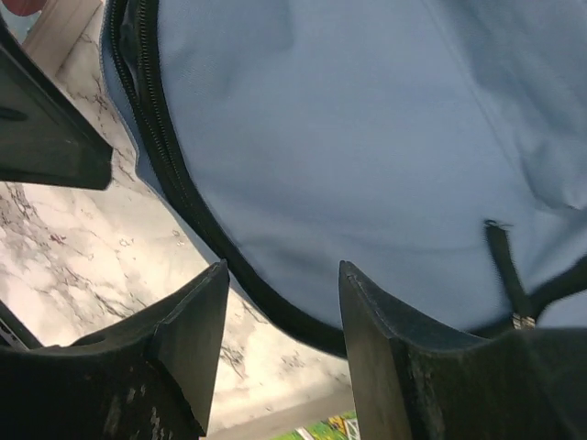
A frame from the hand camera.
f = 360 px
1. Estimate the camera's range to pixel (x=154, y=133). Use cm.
Approximately 21.3 cm.
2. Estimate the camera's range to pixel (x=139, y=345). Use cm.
Approximately 6.8 cm.
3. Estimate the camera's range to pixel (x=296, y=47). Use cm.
Approximately 21.3 cm.
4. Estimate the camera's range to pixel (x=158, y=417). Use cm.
Approximately 7.2 cm.
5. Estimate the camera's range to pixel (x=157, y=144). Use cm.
Approximately 21.5 cm.
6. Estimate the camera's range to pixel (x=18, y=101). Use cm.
Approximately 12.4 cm.
